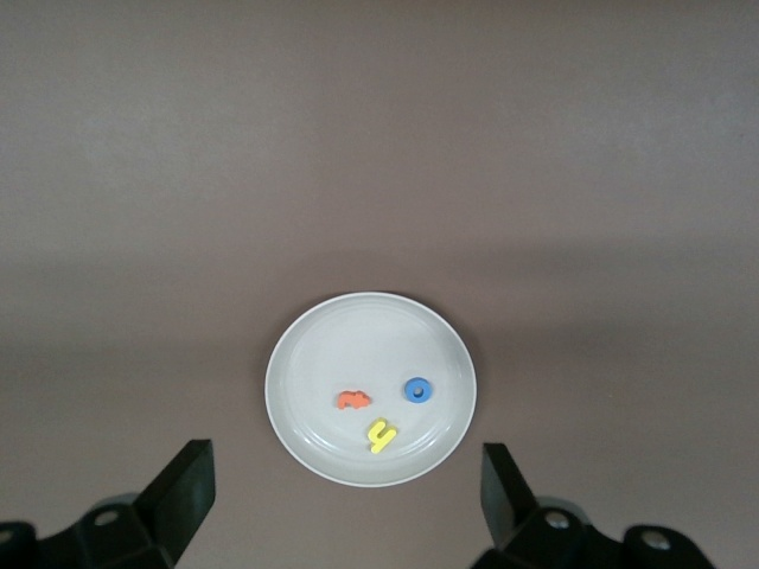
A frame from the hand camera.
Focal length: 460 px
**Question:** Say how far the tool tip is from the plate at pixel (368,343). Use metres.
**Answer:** About 0.277 metres straight-line.

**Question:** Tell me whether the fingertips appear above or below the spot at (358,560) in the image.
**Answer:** The fingertips appear above the spot at (358,560) in the image.

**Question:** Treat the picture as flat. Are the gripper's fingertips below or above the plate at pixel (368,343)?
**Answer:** The gripper's fingertips appear below the plate at pixel (368,343) in the picture.

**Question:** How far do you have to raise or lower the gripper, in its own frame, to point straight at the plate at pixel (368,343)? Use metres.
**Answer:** Go 0.027 metres down.

